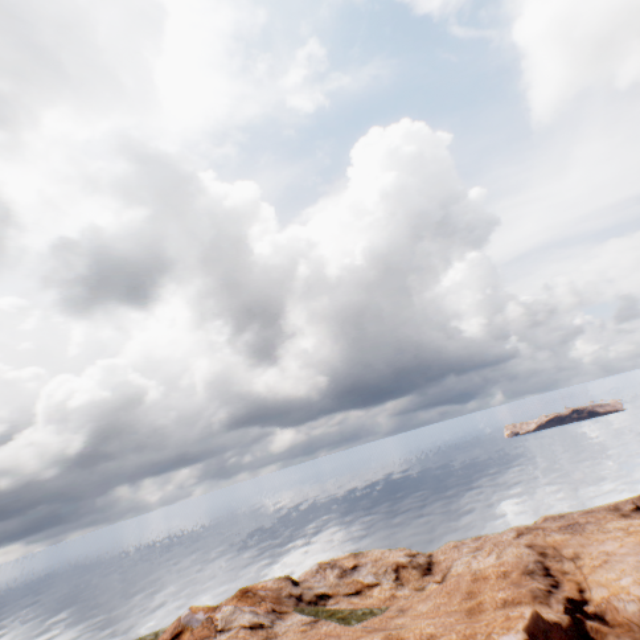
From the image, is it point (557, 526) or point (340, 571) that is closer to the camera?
point (340, 571)

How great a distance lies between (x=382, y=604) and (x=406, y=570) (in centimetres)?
682

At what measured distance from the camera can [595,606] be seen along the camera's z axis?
94.1ft

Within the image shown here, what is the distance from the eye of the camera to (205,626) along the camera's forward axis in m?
24.8

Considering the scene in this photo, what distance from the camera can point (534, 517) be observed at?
7925 cm

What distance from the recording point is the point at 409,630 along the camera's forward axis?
873 inches

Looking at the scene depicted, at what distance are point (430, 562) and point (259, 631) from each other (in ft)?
75.0

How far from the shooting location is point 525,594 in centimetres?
2758

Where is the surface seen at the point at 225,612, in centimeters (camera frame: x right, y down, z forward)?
(-546, 1693, 2572)

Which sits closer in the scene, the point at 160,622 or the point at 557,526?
the point at 557,526

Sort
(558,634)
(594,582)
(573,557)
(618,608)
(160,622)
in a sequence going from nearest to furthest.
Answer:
(558,634) < (618,608) < (594,582) < (573,557) < (160,622)

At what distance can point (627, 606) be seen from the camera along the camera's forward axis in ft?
91.8

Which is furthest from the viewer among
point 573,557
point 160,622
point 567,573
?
point 160,622

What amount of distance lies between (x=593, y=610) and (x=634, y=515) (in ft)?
84.2

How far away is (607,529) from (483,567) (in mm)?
14617

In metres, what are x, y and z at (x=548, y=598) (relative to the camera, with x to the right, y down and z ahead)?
(14.35, 17.38, 27.51)

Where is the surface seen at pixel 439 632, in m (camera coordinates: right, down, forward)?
(5.86, 15.16, 21.52)

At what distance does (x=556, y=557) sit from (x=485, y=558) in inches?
221

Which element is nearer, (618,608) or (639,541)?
(618,608)

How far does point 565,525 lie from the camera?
1696 inches

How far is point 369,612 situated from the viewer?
103 ft

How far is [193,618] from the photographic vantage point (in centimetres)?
2612

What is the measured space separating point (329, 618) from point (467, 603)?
30.6ft
